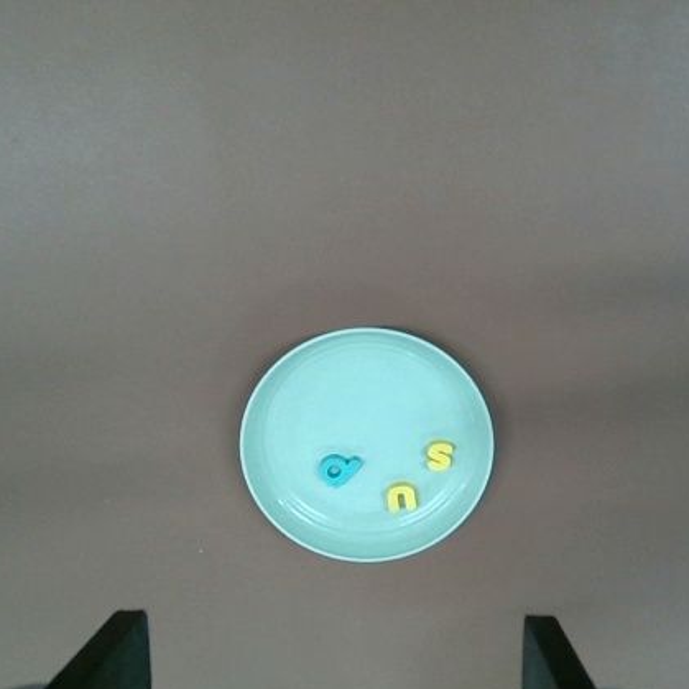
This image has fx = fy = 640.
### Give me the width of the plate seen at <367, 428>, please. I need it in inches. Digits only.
7.8

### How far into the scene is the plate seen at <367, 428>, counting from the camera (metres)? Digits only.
0.514

